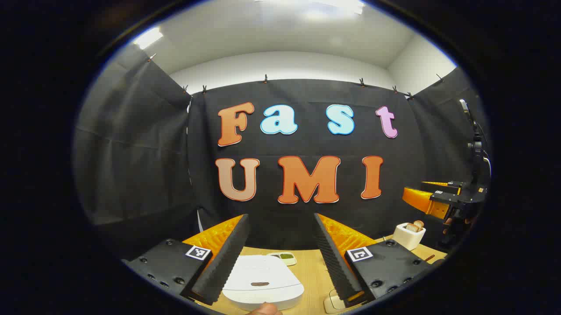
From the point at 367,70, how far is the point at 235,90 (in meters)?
1.137

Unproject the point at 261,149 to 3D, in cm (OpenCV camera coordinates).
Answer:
(-11.9, -7.7, 87.9)

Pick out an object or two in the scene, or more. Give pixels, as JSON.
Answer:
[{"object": "small brown button", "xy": [259, 284]}, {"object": "white chopstick holder", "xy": [408, 236]}]

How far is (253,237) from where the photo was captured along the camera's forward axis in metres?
0.839

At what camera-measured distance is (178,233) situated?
639 millimetres

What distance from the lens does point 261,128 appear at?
0.898 metres

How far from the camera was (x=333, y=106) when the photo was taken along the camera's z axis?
0.779m

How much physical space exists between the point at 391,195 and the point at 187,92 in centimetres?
199.2

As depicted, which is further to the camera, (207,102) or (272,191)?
(207,102)

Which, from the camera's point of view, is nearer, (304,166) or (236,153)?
(304,166)

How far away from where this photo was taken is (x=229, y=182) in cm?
91.9

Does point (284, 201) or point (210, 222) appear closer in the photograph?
point (284, 201)

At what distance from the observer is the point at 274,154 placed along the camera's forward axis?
85.5 centimetres

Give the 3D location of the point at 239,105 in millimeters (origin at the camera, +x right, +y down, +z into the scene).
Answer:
(-311, -475, 963)

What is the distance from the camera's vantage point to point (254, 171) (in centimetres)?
87.4

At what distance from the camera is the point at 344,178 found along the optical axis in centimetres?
72.7

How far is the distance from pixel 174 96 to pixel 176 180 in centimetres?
77.4

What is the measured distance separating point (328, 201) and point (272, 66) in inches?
52.63
